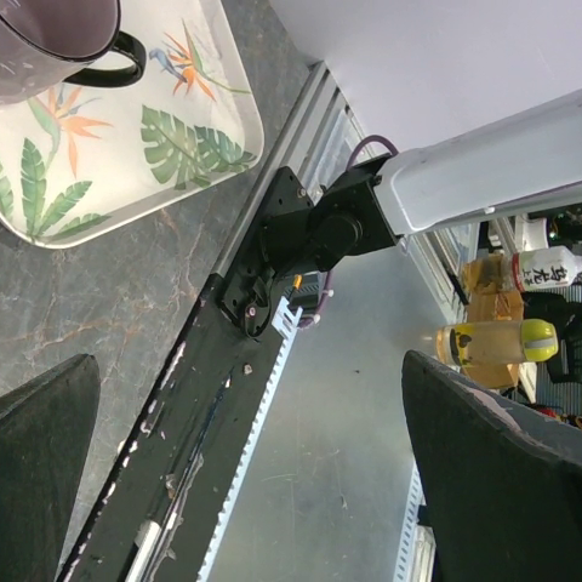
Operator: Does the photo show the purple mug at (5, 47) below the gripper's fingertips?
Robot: no
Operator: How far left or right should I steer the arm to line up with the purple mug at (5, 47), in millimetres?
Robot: 124 mm to the left
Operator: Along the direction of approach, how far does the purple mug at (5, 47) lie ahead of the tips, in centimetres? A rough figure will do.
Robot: about 18 cm
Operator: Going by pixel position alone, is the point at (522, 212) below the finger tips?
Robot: no
